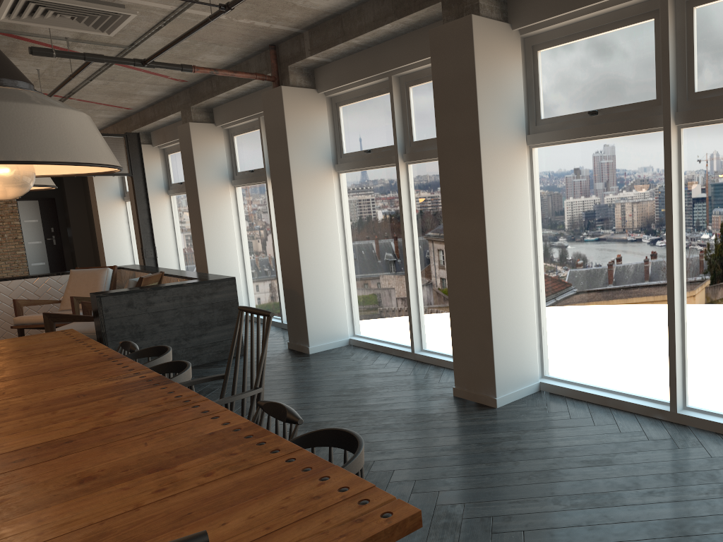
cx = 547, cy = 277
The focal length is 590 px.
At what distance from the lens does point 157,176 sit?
31.9ft

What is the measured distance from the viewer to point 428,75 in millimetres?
5020

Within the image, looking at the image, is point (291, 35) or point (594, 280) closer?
point (594, 280)

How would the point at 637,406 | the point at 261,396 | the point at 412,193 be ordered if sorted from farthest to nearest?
the point at 412,193 > the point at 637,406 > the point at 261,396

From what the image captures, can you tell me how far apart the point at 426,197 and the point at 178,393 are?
326cm

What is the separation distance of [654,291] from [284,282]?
4209 millimetres

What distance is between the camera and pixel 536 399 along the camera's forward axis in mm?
4293

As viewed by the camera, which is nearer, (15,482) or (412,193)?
(15,482)

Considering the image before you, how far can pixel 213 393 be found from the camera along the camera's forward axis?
487 cm

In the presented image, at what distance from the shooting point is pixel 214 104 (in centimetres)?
752

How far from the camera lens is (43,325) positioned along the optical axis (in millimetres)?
6614

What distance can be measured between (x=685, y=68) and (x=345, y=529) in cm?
309

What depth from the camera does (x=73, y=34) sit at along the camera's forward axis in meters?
5.15

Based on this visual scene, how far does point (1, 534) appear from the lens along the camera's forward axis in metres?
1.29

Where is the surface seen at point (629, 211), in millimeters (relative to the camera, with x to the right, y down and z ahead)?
(536, -431, 3863)

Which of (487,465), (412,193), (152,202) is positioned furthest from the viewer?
(152,202)

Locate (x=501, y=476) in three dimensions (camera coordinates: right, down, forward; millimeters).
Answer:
(-243, 1063, 3136)

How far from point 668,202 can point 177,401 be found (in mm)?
2672

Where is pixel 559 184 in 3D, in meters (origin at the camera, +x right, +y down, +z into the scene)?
(0.08, -0.67, 4.23)

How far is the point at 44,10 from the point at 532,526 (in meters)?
4.09

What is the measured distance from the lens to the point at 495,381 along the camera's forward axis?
4153 mm

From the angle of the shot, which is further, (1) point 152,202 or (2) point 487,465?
(1) point 152,202

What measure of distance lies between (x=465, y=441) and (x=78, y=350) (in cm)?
214
